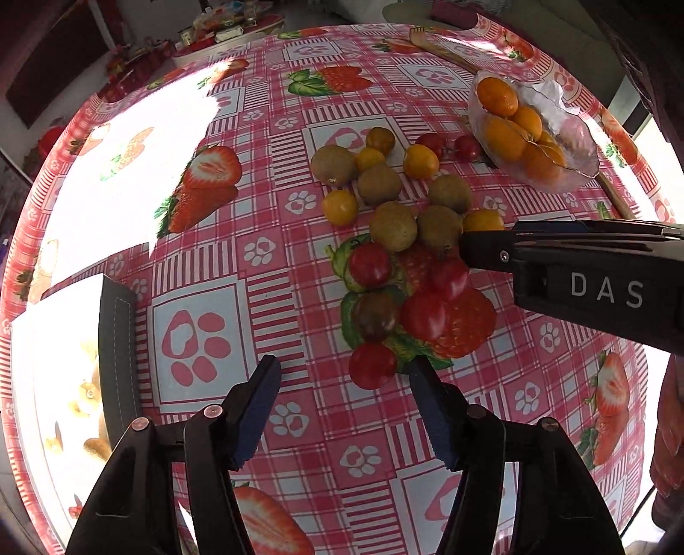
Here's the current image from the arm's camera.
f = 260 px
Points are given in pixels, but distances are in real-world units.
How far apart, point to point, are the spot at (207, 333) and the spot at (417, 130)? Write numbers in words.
Eight inches
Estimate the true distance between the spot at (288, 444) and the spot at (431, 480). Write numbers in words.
Three inches
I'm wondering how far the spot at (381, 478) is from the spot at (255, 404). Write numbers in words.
Three inches
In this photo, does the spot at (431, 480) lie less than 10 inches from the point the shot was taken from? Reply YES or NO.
YES
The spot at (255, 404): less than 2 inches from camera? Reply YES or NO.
NO
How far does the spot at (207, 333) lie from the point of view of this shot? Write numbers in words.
Five inches
